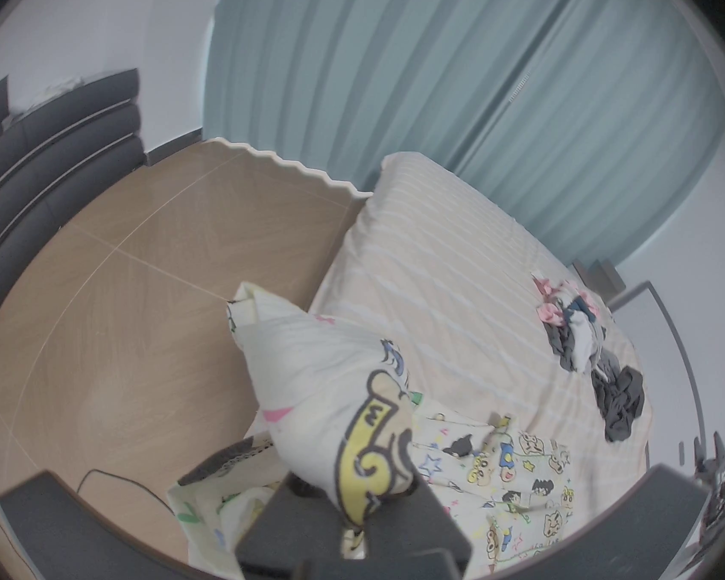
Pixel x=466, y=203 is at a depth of 81.3 cm.
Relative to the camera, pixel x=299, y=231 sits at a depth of 99.4 cm.
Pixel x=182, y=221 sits 76.4 cm from the camera.
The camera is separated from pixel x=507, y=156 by 101.5 cm.
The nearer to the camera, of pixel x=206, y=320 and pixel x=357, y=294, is pixel x=357, y=294.
